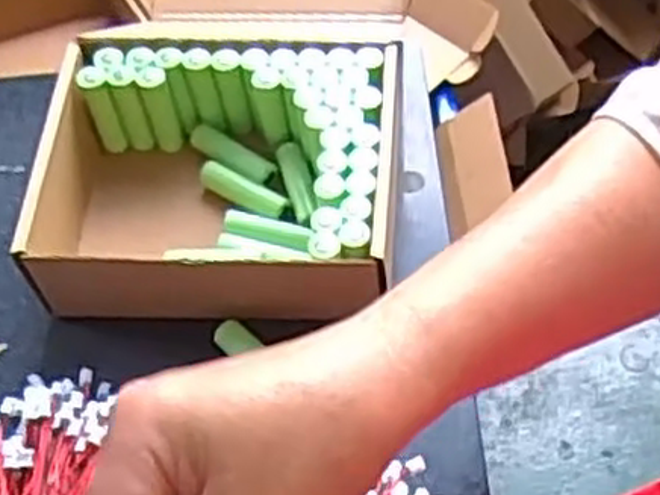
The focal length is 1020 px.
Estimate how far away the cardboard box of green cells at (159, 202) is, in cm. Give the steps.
Edges: (29, 178), (395, 178)
True size ≈ 17.6 cm
Size in the image = 395 − 29 = 366 px
Distance from the camera = focal length × true size / size in the image = 1020 × 17.6 / 366 = 49.0 cm
